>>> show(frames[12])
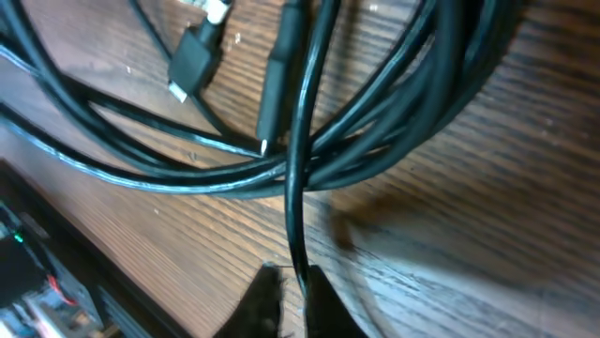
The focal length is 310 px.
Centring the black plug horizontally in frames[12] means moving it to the right.
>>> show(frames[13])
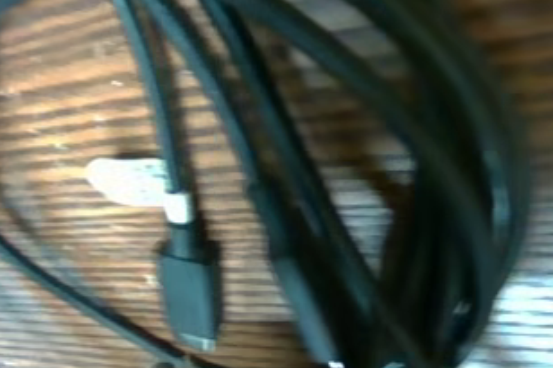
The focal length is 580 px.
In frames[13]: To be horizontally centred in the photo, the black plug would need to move right.
